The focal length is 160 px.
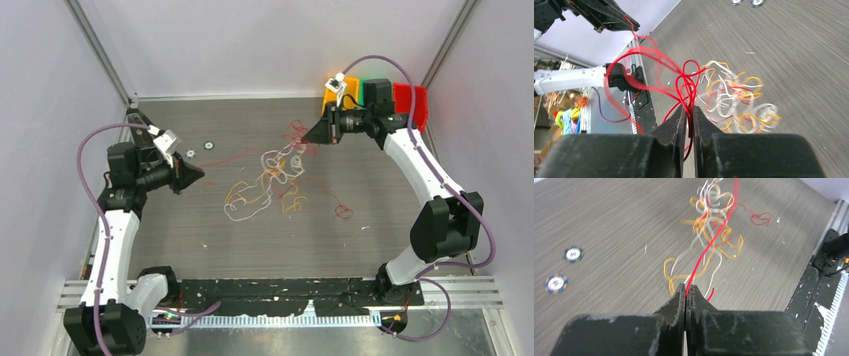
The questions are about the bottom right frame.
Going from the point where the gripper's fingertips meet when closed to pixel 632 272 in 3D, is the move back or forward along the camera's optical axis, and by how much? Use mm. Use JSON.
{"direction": "forward", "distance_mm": 225}

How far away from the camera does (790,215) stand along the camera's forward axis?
0.564 meters

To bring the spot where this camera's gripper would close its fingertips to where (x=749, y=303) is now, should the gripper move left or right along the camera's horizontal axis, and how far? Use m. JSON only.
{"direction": "right", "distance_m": 0.150}

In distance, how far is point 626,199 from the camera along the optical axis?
0.446 meters

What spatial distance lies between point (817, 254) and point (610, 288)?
60.9 centimetres

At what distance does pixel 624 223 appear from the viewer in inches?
16.41

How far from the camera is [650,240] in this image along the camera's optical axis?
1.356 ft

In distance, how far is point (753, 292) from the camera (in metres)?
0.418

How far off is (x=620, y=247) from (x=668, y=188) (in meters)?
0.246

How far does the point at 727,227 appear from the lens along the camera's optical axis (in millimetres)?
483

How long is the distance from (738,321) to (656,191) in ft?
1.700

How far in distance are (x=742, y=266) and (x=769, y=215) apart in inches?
9.30

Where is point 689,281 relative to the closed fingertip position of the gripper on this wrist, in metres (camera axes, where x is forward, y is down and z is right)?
(0.220, 0.015, -0.001)

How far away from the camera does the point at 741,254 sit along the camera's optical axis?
45.7cm

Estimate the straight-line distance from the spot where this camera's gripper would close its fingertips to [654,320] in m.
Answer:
0.116

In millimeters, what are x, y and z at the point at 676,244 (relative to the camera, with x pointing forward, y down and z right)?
(425, -61, -40)

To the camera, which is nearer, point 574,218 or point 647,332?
point 647,332

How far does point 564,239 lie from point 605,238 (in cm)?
8.7

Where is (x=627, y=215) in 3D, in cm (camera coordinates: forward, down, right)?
(42.8, -14.1, -17.1)

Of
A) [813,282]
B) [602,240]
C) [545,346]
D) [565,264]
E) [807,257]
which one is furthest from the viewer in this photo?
[807,257]

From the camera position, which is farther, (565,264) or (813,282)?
(813,282)

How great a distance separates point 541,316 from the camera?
12.05 inches

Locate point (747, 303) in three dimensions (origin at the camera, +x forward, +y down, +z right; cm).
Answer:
(40.2, 9.1, 14.1)

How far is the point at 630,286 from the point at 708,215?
0.986 feet

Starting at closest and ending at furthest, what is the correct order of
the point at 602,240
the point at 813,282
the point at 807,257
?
1. the point at 602,240
2. the point at 813,282
3. the point at 807,257

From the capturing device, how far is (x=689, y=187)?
51.2cm

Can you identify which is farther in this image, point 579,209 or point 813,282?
point 813,282
